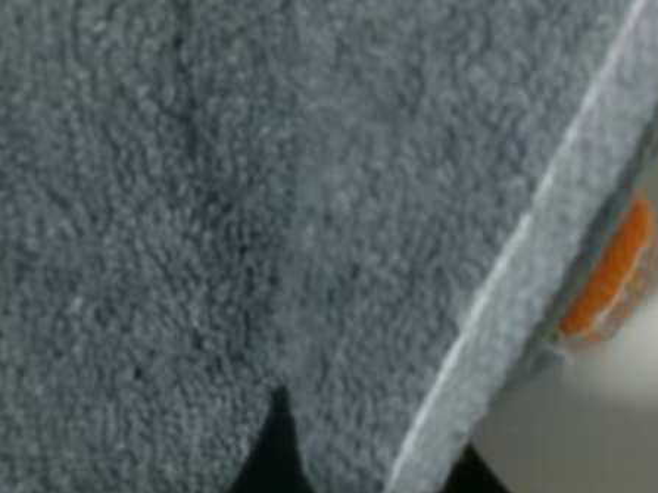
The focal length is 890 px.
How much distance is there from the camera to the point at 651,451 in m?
0.131

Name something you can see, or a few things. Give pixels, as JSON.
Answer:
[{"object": "orange tag", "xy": [614, 268]}]

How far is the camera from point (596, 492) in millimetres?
134

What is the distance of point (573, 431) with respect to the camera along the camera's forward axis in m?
0.131

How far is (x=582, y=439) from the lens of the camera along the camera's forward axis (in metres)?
0.131

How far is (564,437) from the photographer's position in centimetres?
13.1

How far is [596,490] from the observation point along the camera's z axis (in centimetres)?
13.4
